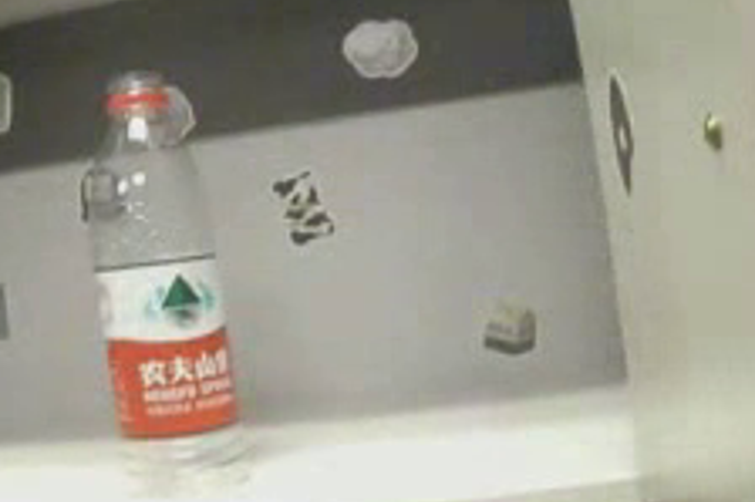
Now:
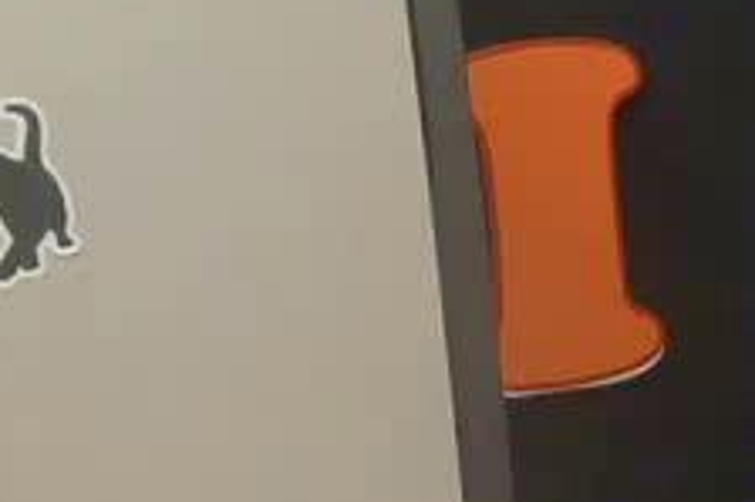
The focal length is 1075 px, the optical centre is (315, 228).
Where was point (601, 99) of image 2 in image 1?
out of view
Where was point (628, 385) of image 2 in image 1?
out of view
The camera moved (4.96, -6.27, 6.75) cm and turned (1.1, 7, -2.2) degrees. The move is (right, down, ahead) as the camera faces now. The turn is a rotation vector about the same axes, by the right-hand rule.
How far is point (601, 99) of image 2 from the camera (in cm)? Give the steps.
Same point in image 1: out of view, so can't triangulate
Estimated depth ≈ 87.9 cm
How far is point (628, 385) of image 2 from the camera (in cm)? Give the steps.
Same point in image 1: out of view, so can't triangulate
Estimated depth ≈ 87.9 cm
